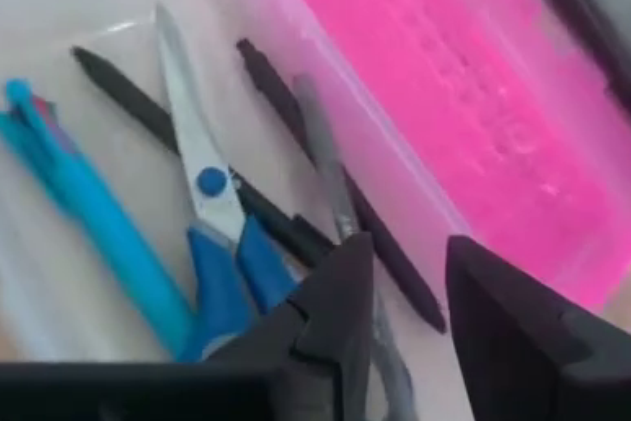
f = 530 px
Moving forward 10 cm along where it's aimed, does the hand stay short of the light blue pen at pixel (90, 226)? Answer: No.
How far left or right should I steer the arm to line up with the light blue pen at pixel (90, 226) (centimeters)? A rough figure will do. Answer: left 10
